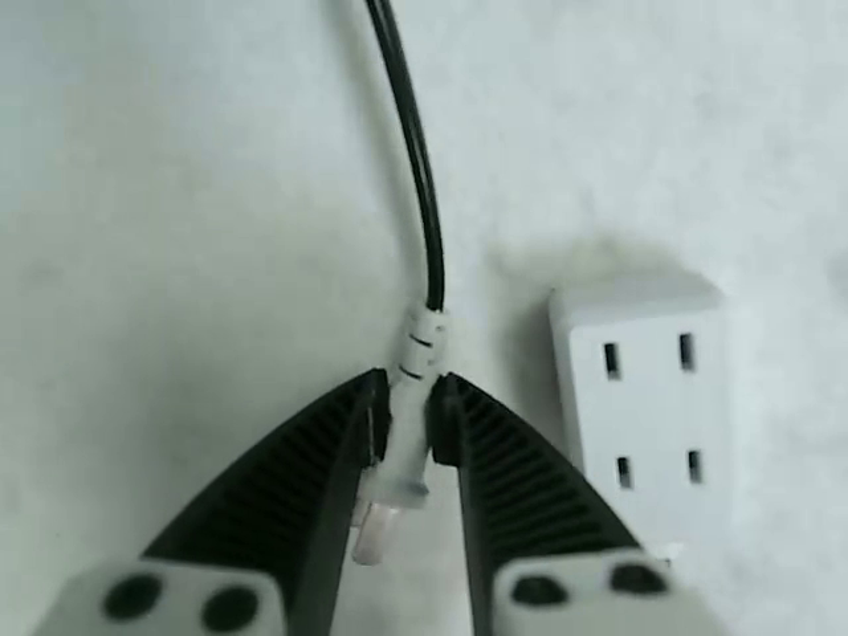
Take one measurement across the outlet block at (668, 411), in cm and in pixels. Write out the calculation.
Physical size ~ 2.7 cm
Edge pixels: (564, 424), (727, 404)
Size in pixels = sqrt((727 - 564)**2 + (424 - 404)**2) = 164 px
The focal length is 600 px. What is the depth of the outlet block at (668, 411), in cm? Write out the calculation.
Depth = focal length * physical size / size in pixels = 600 * 2.7 / 164 = 9.9 cm
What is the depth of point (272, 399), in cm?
13.9
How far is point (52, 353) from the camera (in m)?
0.147
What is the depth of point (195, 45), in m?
0.119
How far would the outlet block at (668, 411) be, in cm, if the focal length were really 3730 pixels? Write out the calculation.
Depth = focal length * physical size / size in pixels = 3730 * 2.7 / 164 = 61.4 cm
